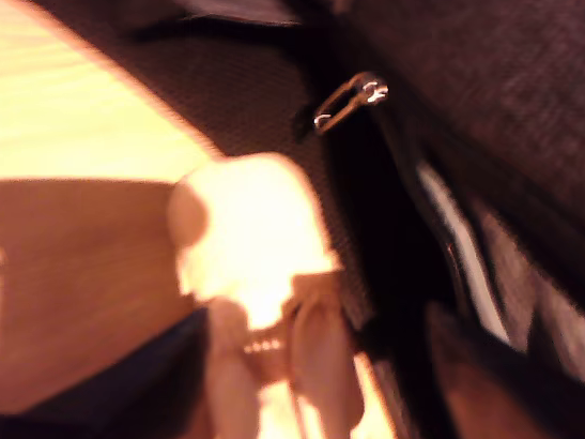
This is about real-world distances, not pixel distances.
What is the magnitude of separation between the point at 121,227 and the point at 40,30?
0.106m

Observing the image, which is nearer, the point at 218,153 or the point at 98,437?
the point at 98,437

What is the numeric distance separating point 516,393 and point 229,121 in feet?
0.636

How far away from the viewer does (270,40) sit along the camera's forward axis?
264 millimetres

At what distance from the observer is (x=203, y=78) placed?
249 mm

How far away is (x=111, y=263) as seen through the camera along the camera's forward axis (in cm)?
21.6

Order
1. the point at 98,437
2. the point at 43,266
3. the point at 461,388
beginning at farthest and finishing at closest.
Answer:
the point at 43,266, the point at 461,388, the point at 98,437

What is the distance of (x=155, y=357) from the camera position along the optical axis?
0.334ft

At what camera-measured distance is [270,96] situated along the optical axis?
255 mm

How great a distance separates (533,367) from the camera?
9.3cm

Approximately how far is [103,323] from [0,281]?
0.143 feet

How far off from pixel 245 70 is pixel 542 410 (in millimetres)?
219

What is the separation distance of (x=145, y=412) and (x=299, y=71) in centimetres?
20.9

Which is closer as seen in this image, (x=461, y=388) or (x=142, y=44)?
(x=461, y=388)

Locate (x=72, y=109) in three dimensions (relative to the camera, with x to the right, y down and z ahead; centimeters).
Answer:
(-10.4, -5.2, 23.1)

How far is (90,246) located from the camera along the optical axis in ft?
0.707

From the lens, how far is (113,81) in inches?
9.52

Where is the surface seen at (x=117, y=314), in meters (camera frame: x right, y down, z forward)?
(-0.075, 0.041, 0.210)

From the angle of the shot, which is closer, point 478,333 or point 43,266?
point 478,333

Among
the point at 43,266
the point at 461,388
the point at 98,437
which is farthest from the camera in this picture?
the point at 43,266

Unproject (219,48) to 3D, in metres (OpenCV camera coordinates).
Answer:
(-0.038, -0.090, 0.255)

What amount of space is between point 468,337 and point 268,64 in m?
0.195

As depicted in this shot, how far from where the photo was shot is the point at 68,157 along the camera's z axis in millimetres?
224
